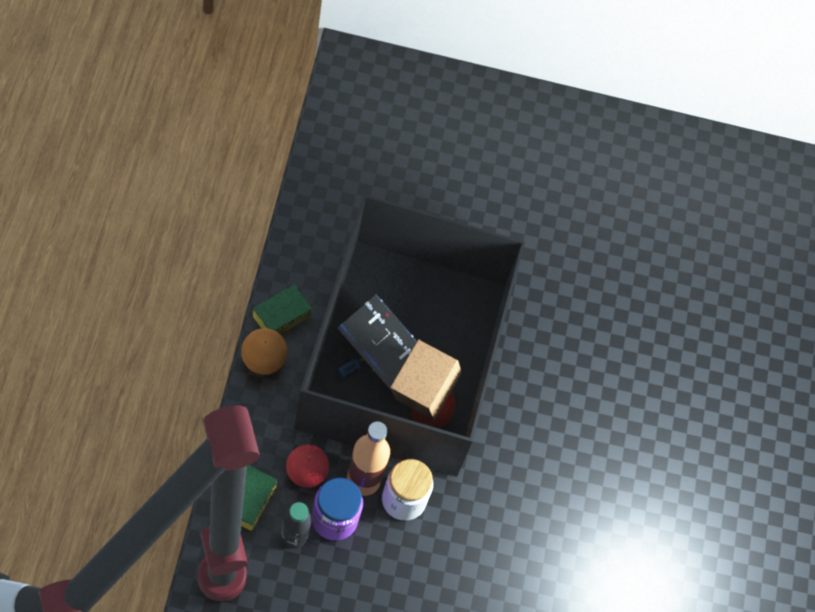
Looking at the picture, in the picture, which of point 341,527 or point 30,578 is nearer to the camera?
point 341,527

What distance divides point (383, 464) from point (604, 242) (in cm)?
69.7

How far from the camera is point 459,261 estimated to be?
2.994 meters

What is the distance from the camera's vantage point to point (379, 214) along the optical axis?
9.584 ft

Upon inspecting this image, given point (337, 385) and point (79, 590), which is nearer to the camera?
point (79, 590)

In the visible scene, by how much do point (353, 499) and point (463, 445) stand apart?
0.675 ft

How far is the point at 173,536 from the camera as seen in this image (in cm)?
368.7

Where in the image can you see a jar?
(407, 489)

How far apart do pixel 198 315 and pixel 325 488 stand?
1.326 meters

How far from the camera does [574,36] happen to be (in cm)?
310.7

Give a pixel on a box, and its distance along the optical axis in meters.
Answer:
(426,379), 2.737 meters

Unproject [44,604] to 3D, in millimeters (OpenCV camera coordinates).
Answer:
(-492, 403, 2186)

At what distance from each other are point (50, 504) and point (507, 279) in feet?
4.296

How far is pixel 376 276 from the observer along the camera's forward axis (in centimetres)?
300.1

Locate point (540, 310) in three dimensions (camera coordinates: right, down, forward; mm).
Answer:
(247, 8, 3016)

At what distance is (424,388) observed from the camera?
273.3 cm

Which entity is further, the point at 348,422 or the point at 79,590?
the point at 348,422

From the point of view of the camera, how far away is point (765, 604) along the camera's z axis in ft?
9.235

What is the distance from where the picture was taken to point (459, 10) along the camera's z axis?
3.107 meters
